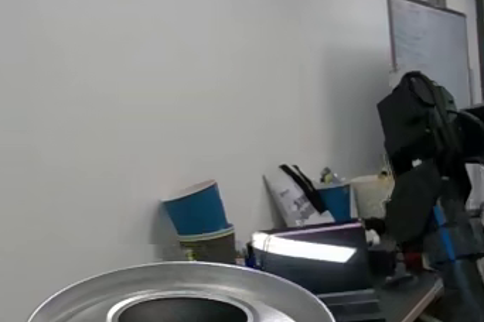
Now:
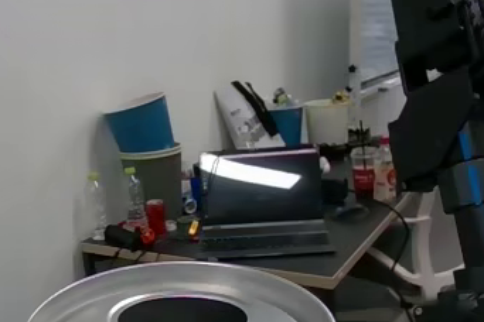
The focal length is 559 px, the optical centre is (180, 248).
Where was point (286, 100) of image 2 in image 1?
[333, 179]
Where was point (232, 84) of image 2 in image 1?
[280, 167]
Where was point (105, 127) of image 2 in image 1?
[164, 214]
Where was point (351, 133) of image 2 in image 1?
hidden
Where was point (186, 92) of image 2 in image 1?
[236, 177]
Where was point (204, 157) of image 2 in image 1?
[256, 236]
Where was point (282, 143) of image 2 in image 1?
[331, 219]
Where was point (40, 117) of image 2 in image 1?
[106, 208]
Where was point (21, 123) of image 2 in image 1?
[90, 214]
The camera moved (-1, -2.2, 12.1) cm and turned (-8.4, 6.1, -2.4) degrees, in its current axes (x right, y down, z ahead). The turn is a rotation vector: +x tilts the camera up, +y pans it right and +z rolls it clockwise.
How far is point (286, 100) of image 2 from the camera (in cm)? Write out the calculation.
In image 1: (333, 179)
Lens distortion: small
Without the rotation = (333, 179) rotated by (8.4, -6.1, 2.4) degrees = (278, 102)
Disparity in x = 278 − 286 = -8 px, too small to triangulate
Depth ≈ 255.8 cm
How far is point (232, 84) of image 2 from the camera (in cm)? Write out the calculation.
In image 1: (280, 167)
Lens distortion: small
Without the rotation = (280, 167) rotated by (8.4, -6.1, 2.4) degrees = (227, 86)
Disparity in x = 227 − 232 = -5 px, too small to triangulate
Depth ≈ 237.7 cm
